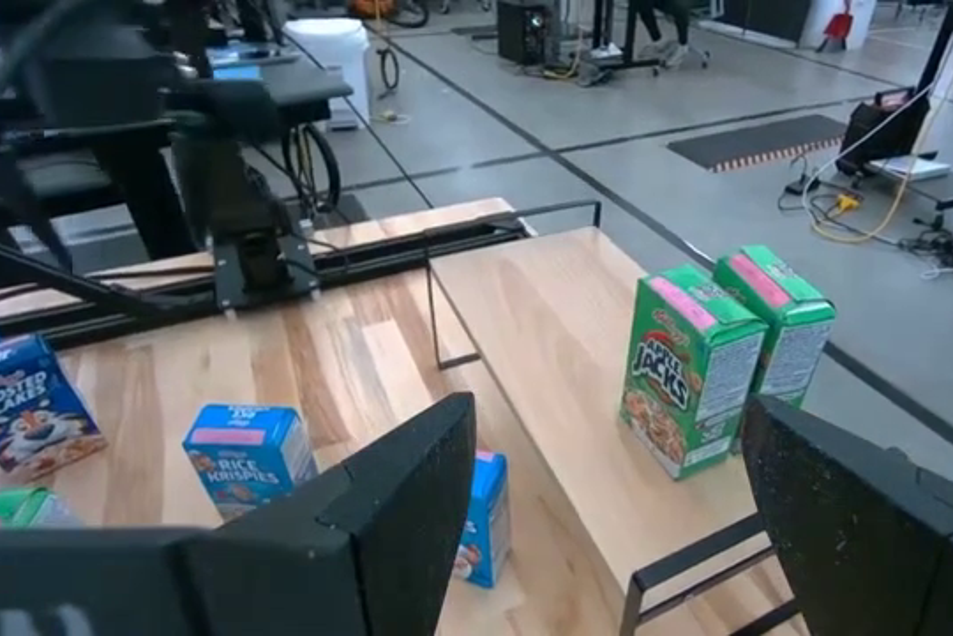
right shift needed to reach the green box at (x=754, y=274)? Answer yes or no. yes
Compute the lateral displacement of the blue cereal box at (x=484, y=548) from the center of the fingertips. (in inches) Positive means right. -2.7
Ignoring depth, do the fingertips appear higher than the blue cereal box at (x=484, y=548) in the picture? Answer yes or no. yes
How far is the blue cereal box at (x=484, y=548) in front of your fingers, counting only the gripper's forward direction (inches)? 9.7
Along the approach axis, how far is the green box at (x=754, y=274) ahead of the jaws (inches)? 9.8
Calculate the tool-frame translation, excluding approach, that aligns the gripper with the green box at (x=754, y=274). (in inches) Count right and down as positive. [+4.3, +1.7]
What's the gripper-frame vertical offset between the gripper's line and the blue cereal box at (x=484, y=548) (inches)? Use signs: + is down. +10.1
